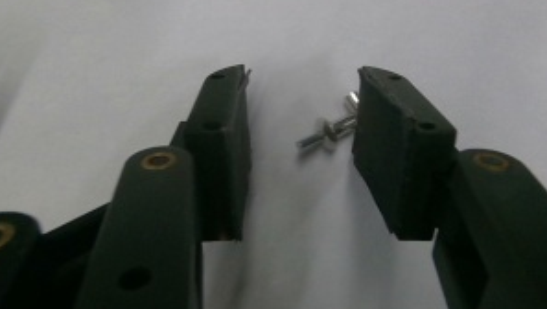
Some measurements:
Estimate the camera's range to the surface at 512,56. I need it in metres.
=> 0.122 m.
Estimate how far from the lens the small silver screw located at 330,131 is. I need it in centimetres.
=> 11.2 cm.
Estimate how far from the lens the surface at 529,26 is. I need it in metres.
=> 0.124 m.
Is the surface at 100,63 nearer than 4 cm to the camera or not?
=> No.
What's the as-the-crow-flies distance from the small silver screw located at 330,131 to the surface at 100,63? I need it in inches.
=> 2.6 in.
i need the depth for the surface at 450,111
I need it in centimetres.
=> 11.8 cm.
